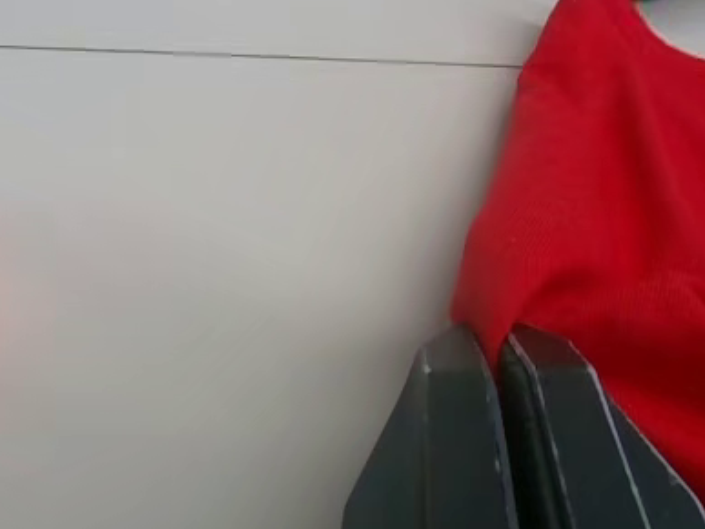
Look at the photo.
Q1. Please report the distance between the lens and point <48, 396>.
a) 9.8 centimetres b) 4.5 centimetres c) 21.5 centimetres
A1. a) 9.8 centimetres

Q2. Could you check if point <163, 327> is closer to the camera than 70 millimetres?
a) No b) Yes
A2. a) No

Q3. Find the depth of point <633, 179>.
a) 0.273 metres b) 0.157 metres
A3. b) 0.157 metres

